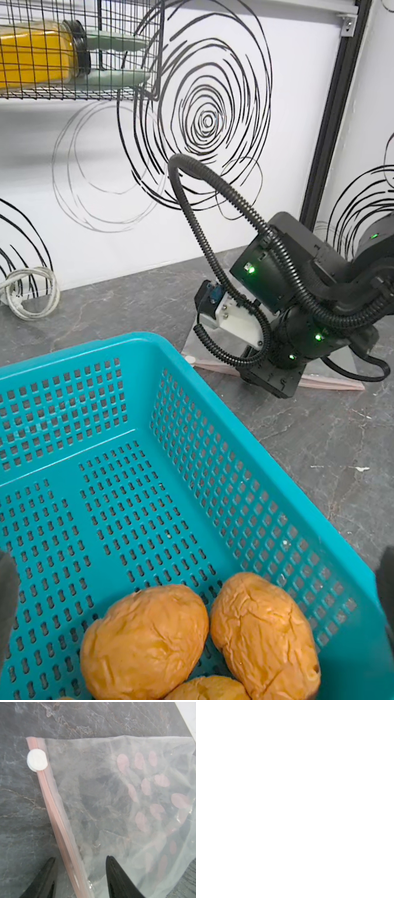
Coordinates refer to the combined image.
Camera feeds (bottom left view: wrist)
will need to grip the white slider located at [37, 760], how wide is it 1.6 cm wide.
